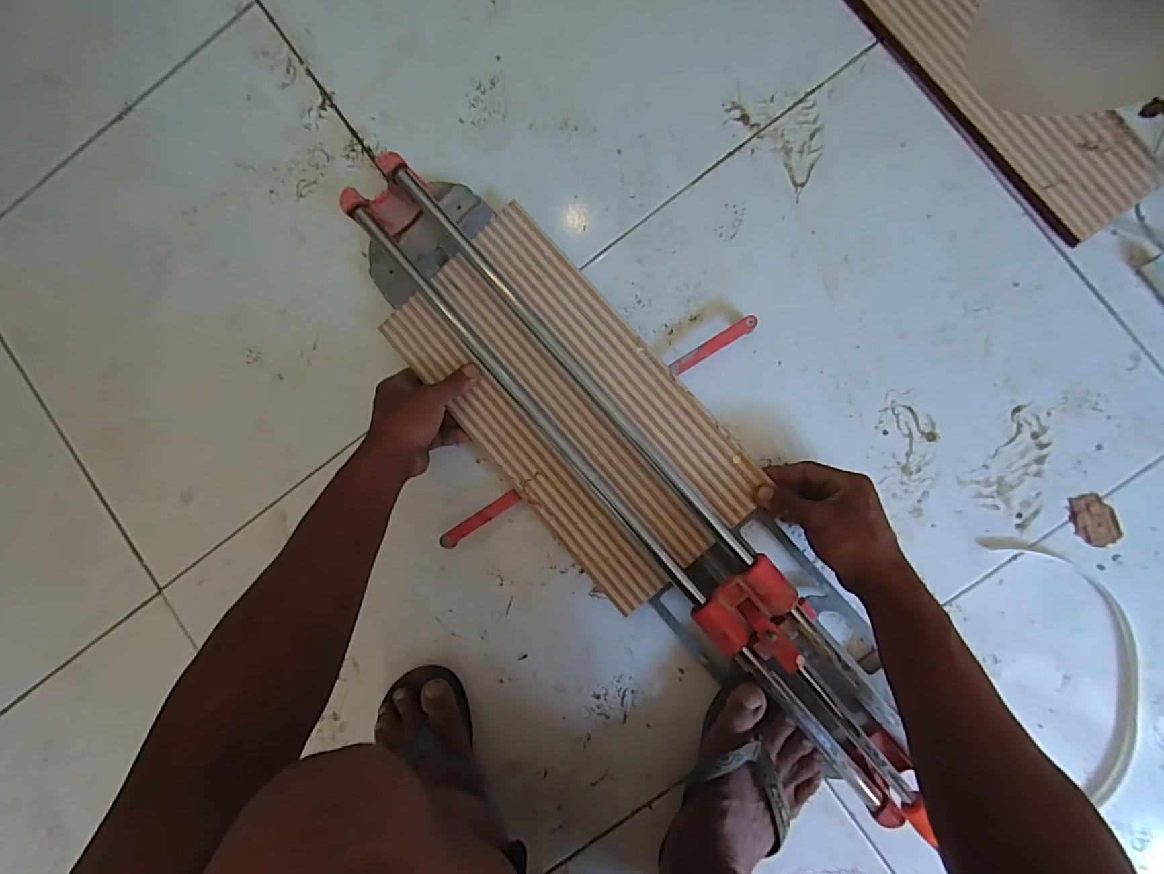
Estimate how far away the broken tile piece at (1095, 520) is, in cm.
48.0
